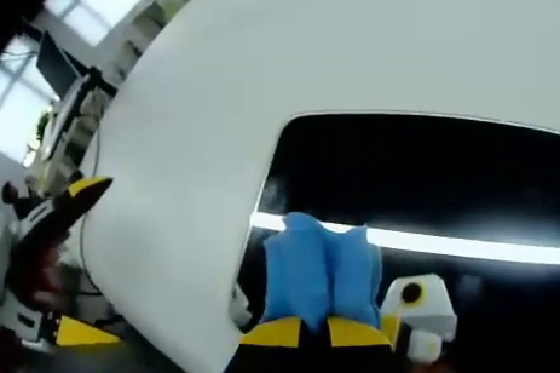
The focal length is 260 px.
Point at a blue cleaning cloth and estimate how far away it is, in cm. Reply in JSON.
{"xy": [324, 274], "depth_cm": 11.4}
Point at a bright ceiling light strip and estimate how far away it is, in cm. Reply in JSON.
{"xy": [393, 240], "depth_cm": 13.0}
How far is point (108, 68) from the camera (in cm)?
324.5
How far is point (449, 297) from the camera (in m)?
0.11
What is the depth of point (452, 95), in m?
0.15
